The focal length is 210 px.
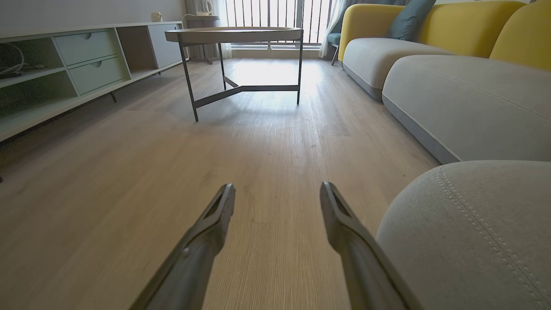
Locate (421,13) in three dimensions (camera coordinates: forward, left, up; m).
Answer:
(1.701, -1.198, 1.157)

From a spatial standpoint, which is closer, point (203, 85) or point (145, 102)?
point (145, 102)

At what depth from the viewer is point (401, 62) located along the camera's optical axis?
1.12 metres

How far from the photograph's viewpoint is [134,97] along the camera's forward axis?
65.33 inches

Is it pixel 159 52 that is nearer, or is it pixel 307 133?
pixel 307 133

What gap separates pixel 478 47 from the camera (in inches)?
46.91

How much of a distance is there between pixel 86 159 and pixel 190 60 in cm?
243.5

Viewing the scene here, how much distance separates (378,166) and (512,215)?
680 mm

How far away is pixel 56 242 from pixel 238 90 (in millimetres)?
1161

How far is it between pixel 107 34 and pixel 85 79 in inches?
13.05

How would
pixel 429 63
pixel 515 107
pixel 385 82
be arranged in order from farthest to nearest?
pixel 385 82 → pixel 429 63 → pixel 515 107

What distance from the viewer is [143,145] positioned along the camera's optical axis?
1.03m

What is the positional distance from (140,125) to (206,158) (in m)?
0.60

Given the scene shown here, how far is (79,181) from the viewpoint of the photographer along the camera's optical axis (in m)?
0.81

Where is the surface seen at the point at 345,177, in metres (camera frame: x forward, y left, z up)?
(0.801, -0.262, -0.090)

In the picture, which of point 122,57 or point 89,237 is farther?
point 122,57

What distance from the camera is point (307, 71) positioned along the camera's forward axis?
2.29m

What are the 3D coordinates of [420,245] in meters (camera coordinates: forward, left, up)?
(0.261, -0.181, -0.115)

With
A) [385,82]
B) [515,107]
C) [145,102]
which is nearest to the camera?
[515,107]

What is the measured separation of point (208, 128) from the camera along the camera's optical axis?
1.17 metres

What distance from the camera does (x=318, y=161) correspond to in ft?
2.93

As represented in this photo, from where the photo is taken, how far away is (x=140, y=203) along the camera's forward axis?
2.321ft

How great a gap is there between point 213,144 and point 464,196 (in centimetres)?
94.3
